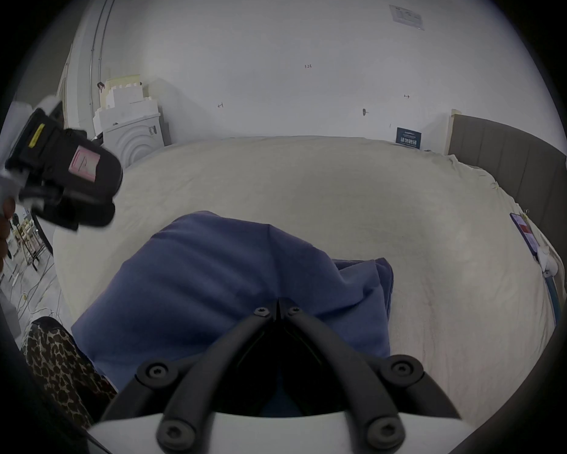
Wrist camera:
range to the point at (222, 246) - 144 millimeters
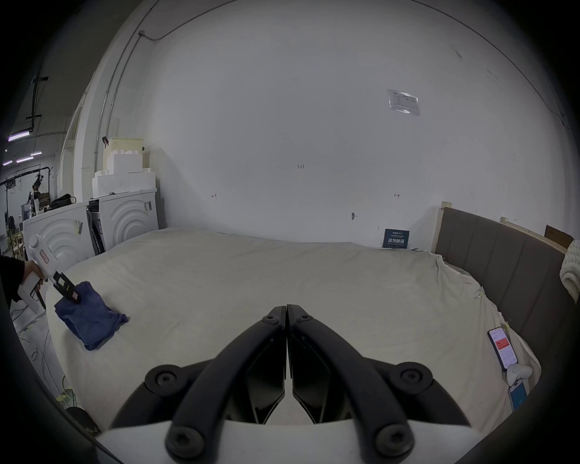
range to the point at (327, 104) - 874 millimeters
